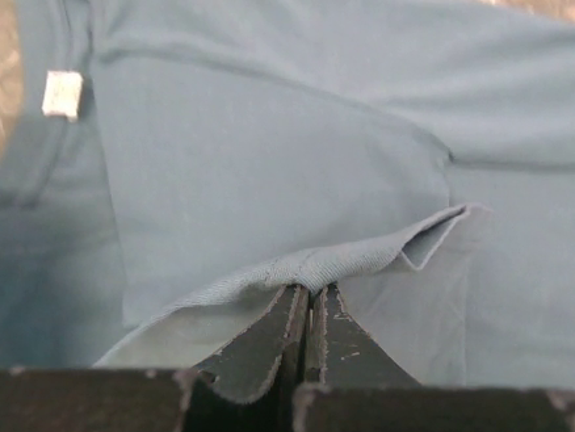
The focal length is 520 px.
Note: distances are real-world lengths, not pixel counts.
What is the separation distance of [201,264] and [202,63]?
0.13 metres

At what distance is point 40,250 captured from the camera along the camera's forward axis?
0.30 m

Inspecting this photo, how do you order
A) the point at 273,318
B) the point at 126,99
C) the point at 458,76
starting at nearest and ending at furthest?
the point at 273,318 < the point at 126,99 < the point at 458,76

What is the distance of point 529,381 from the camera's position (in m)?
0.32

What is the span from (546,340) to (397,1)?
26.0 centimetres

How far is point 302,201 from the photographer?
32.8cm

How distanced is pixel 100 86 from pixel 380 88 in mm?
181

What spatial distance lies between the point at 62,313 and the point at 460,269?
0.782 ft

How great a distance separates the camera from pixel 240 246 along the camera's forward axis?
31.8 centimetres

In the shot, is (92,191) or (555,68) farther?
(555,68)

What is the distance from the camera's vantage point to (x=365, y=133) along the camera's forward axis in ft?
1.13

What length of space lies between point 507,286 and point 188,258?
20.7cm

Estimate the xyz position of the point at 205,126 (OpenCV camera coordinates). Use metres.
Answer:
(-0.051, -0.056, 0.333)

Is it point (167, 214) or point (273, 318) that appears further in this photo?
point (167, 214)

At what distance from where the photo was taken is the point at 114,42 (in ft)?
1.11

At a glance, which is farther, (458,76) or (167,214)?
(458,76)

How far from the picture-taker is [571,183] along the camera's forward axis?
353 mm

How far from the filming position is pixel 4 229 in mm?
305

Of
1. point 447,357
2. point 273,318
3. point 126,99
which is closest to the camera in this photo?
point 273,318

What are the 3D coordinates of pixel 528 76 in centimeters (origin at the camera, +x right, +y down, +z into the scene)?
(18.0, -10.4, 36.9)

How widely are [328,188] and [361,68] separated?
0.09 metres

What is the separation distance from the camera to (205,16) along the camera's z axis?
35.0cm

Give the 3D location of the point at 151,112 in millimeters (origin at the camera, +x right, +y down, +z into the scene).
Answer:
(-84, -65, 331)
